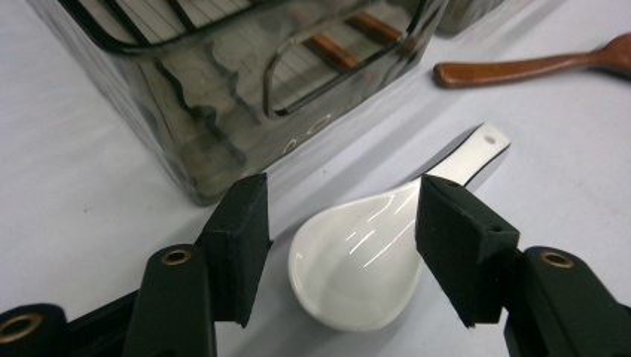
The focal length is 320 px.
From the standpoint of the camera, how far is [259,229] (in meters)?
0.087

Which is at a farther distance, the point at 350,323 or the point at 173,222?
the point at 173,222

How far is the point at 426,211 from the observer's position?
3.51 inches

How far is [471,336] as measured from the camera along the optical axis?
117 millimetres

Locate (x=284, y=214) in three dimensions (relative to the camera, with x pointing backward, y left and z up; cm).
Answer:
(-13.4, 1.2, -1.5)

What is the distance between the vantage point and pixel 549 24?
0.224m

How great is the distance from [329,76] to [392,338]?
0.418 feet

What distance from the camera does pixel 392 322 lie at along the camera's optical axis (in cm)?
11.7

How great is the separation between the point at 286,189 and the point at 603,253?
0.141 metres

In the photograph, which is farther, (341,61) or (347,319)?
(341,61)

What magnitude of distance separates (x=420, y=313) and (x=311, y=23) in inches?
4.21

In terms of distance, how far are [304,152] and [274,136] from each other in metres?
0.027

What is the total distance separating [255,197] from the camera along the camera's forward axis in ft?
0.274

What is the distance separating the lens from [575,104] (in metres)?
0.185

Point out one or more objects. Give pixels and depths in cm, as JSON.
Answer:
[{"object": "white spoon", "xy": [363, 268], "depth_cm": 10.3}]

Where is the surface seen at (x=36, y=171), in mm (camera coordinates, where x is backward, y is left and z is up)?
(-132, 115, 2)

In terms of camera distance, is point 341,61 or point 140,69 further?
point 341,61

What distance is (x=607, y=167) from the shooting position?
0.540 ft
